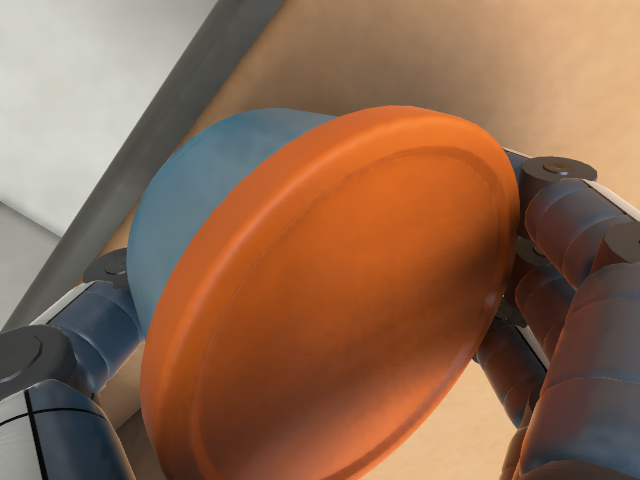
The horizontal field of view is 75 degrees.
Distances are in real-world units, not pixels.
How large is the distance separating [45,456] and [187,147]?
63mm

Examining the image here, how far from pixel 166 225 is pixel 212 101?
68mm

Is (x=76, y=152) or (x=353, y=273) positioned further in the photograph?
(x=76, y=152)

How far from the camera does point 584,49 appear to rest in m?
0.117

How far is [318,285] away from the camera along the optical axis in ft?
0.232

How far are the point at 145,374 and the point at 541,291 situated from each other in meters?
0.087

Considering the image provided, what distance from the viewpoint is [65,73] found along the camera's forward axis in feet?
2.926

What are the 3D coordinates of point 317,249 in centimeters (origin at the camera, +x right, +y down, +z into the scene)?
(0.0, 0.2, 6.7)

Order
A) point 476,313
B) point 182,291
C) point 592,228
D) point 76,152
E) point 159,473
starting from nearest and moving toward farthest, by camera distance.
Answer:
point 182,291, point 592,228, point 476,313, point 159,473, point 76,152

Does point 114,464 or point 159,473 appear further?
point 159,473

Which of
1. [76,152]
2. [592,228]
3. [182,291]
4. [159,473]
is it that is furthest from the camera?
[76,152]

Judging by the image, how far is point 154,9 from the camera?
82.2 centimetres

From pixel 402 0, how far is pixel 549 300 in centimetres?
8.5

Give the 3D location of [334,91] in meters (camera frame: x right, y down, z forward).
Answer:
(0.004, -0.045, 0.125)

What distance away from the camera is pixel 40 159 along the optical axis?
1.002 meters

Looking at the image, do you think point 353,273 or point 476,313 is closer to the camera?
point 353,273

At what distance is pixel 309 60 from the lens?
120 mm

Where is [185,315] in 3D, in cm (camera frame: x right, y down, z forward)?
(-1.8, 1.0, 5.6)

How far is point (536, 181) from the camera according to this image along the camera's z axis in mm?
94

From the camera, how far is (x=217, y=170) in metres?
0.078

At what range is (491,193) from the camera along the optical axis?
92 mm

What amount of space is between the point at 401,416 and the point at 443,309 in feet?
0.111

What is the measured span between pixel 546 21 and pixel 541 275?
0.070 meters
